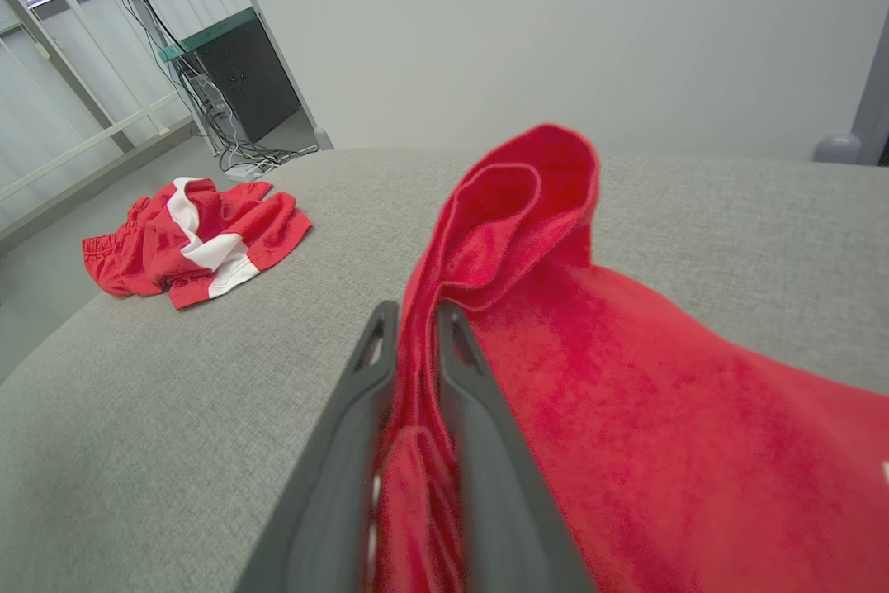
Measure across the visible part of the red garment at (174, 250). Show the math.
Real size ≈ 17.0 cm
Opposite edges: (105, 290), (262, 200)
Apparent size = sqrt((262 - 105)^2 + (290 - 200)^2) = 181 px
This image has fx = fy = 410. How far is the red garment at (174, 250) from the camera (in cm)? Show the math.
Distance = focal length * real size / apparent size = 410 * 17.0 / 181 = 38.5 cm
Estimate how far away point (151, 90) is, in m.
2.557
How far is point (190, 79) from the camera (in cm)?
182.4
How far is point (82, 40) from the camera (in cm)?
225.4
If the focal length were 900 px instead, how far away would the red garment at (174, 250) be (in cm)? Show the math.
Distance = focal length * real size / apparent size = 900 * 17.0 / 181 = 84.5 cm
